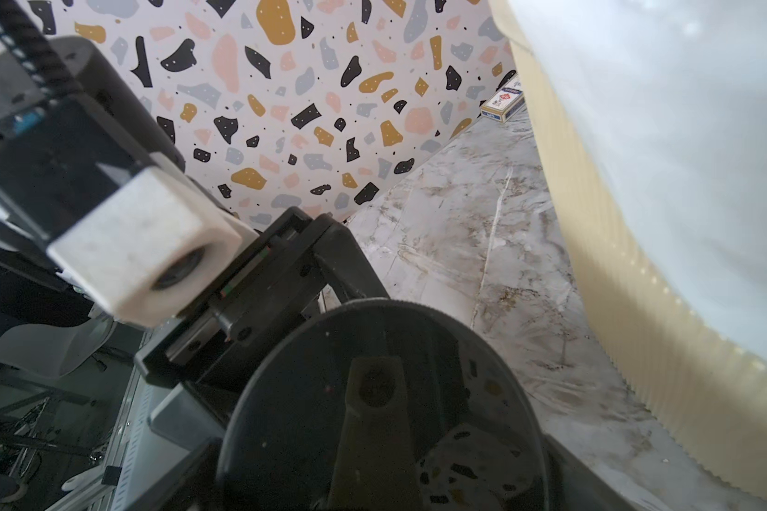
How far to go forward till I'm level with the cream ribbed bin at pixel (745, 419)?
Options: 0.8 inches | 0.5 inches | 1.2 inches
1.2 inches
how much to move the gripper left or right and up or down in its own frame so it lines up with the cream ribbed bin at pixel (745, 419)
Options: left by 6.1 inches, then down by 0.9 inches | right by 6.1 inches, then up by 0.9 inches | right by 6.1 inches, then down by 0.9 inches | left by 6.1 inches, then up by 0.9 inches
right by 6.1 inches, then down by 0.9 inches
